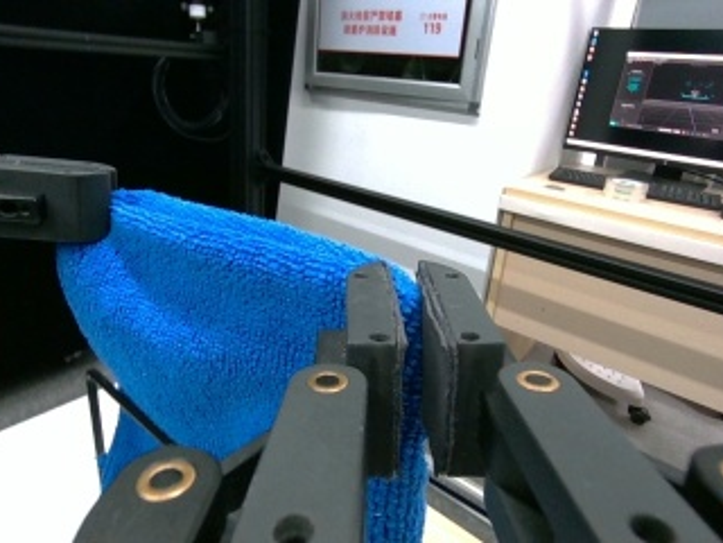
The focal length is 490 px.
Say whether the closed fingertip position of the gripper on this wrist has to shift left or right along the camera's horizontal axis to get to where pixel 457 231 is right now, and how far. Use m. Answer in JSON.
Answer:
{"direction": "right", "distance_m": 0.204}

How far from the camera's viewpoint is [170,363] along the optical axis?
16.4 cm

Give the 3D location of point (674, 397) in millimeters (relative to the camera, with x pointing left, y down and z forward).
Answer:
(-1091, 438, 1705)

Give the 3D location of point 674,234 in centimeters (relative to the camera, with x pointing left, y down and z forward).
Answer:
(-69.3, -8.2, 108.5)

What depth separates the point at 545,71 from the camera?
4.443ft

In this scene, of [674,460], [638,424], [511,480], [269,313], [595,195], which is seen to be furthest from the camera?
[638,424]

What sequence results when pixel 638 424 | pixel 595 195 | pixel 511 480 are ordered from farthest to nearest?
pixel 638 424
pixel 595 195
pixel 511 480

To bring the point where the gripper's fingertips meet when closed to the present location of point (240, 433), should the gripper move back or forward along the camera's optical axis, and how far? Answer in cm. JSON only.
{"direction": "forward", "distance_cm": 4.0}

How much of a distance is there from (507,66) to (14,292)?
4.754 ft

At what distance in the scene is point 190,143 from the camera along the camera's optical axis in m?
1.483

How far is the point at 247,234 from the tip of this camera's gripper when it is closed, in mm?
59

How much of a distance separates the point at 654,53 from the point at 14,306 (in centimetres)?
192.1

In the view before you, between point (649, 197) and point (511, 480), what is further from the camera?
point (649, 197)

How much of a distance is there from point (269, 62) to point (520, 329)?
3.442ft

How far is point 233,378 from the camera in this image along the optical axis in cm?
15.1

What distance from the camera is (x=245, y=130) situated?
1417 millimetres

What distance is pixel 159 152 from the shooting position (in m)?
1.417

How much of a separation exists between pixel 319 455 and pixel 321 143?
5.446 ft

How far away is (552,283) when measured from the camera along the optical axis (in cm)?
133.8

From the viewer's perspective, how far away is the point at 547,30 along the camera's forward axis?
130.5cm

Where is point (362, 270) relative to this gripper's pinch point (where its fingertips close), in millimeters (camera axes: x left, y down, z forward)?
(8, -9, 2)

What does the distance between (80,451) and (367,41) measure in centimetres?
130.8

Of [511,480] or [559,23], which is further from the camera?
[559,23]

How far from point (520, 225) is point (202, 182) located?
3.202 ft

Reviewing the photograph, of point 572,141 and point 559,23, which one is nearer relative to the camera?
point 559,23

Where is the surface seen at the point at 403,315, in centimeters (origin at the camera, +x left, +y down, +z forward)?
(-0.9, 0.9, 10.4)

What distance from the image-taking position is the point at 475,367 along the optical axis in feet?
0.259
